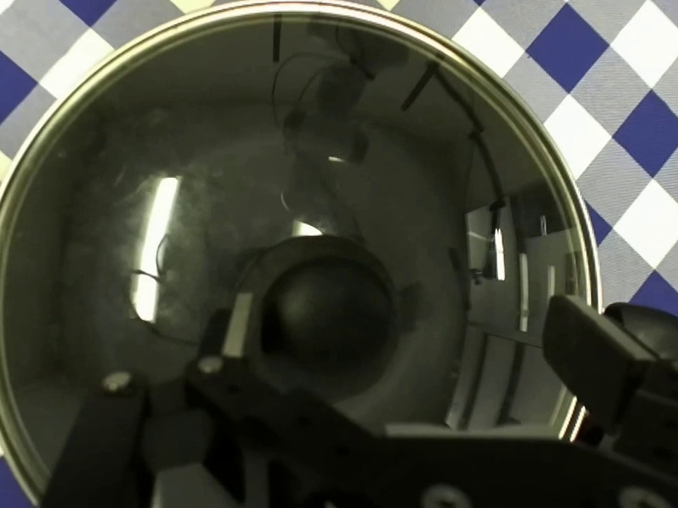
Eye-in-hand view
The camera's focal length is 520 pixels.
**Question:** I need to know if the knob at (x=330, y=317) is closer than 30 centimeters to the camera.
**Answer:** Yes.

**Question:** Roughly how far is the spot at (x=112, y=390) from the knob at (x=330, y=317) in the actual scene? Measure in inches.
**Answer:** 3 inches.

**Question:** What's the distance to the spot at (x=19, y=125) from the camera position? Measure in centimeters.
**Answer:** 29 centimeters.

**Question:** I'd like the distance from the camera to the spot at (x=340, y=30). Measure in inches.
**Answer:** 9 inches.

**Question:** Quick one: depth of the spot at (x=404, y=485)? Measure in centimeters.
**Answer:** 8 centimeters.

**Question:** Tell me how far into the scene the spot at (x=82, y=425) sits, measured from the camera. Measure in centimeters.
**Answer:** 9 centimeters.

